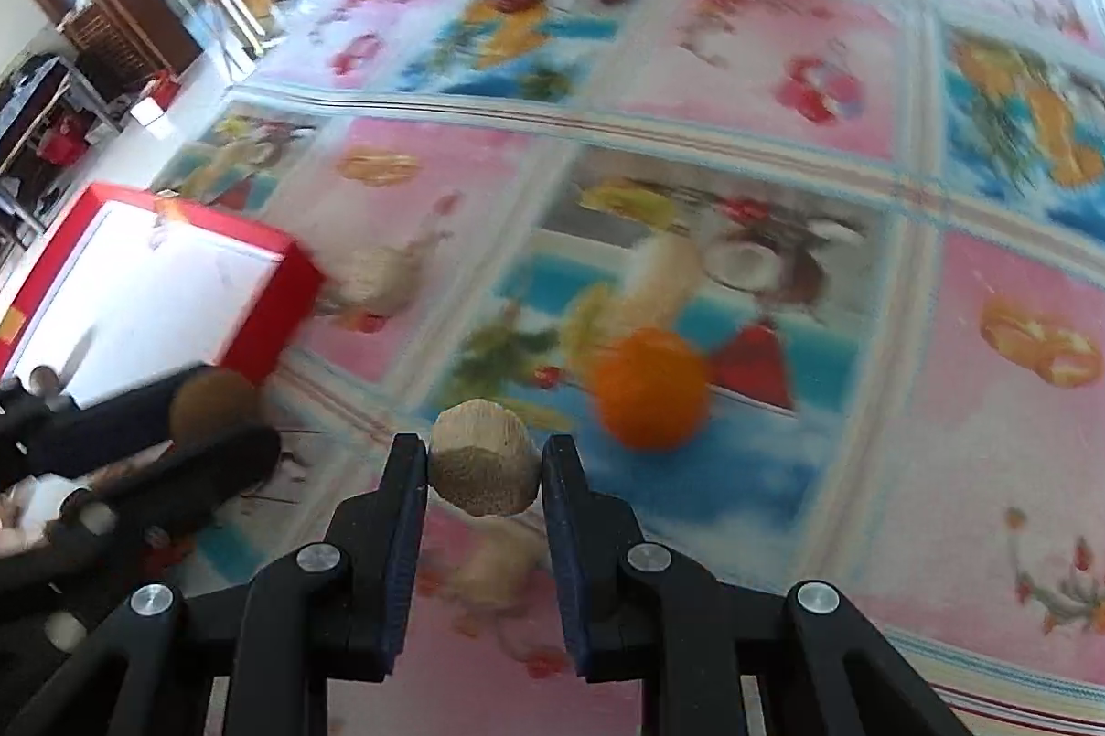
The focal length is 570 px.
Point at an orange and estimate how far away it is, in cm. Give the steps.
Position in the image: (652, 388)
Endpoints: (596, 413), (707, 368)
Span in the image = sqrt((707 - 596)**2 + (413 - 368)**2) = 120 px
Physical span ~ 3.1 cm
Distance from the camera = focal length * physical span / span in the image = 570 * 3.1 / 120 = 14.7 cm
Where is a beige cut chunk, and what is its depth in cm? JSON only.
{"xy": [484, 472], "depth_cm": 10.8}
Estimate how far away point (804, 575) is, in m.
0.115
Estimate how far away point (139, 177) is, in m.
2.394
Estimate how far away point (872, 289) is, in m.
0.145
